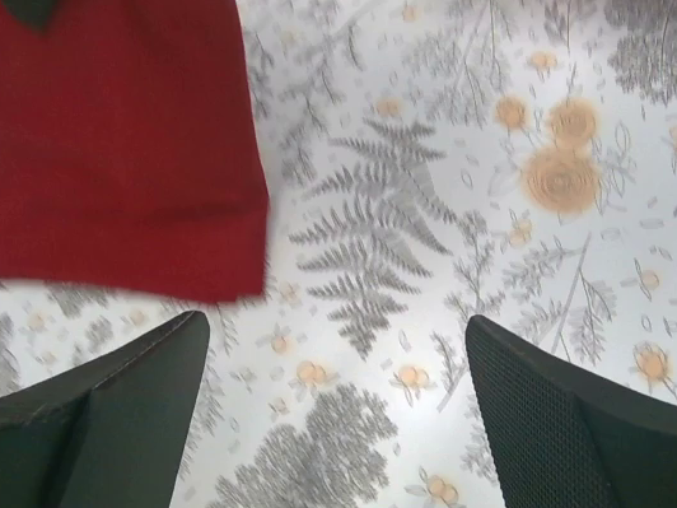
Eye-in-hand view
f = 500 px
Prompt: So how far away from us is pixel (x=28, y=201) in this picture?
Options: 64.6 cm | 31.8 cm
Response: 31.8 cm

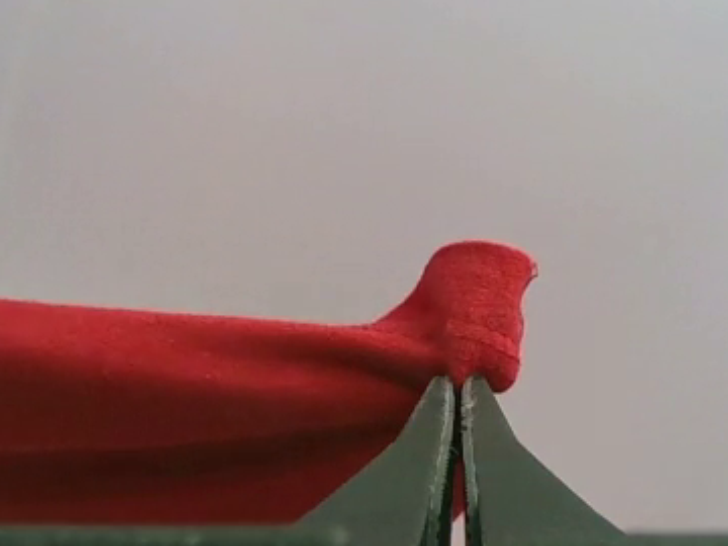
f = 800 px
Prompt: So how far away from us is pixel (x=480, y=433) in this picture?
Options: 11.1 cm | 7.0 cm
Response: 11.1 cm

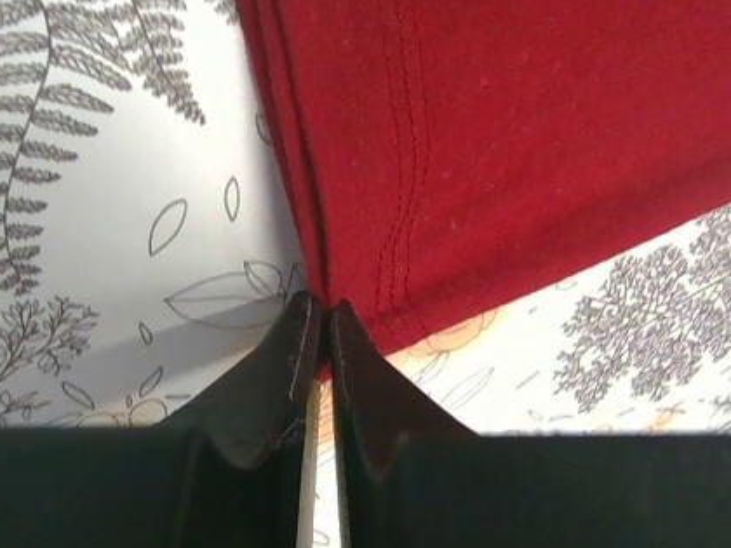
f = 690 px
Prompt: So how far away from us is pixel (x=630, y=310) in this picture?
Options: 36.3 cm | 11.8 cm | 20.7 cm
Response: 20.7 cm

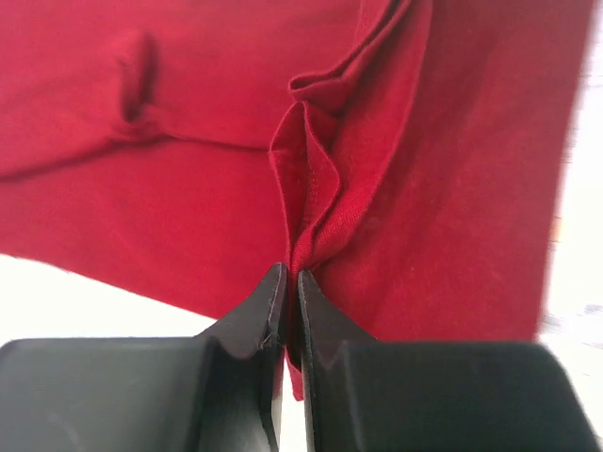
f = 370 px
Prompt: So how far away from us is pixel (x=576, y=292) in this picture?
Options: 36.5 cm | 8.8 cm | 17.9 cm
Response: 17.9 cm

